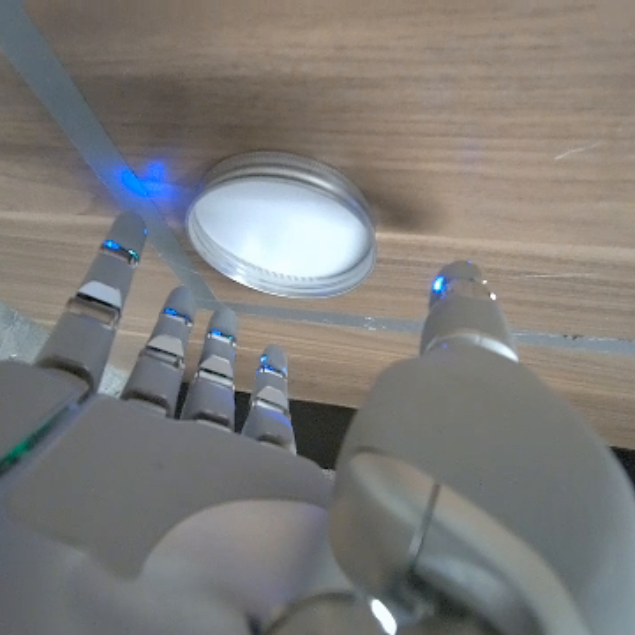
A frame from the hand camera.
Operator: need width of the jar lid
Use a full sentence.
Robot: The jar lid measures 3.1 inches across.
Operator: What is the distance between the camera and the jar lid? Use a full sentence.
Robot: In this image, the depth of the jar lid is roughly 6.6 inches.
